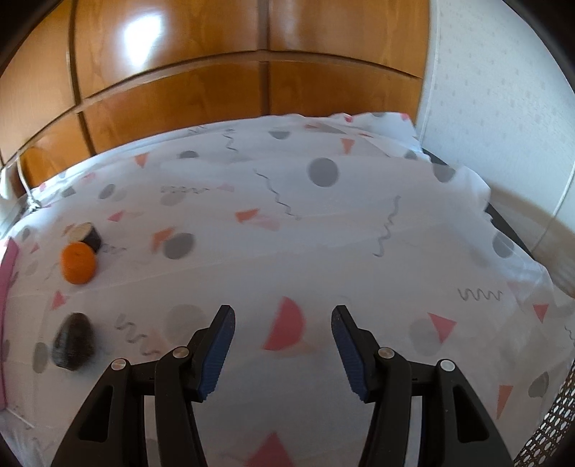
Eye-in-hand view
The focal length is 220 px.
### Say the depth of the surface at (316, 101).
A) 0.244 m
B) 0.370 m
B

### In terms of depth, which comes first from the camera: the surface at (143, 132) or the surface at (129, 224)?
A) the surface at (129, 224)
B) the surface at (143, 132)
A

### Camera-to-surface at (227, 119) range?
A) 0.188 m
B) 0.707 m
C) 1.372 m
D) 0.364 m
D

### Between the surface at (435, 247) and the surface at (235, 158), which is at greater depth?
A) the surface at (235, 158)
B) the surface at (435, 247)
A

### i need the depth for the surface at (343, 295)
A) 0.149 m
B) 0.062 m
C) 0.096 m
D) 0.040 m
A

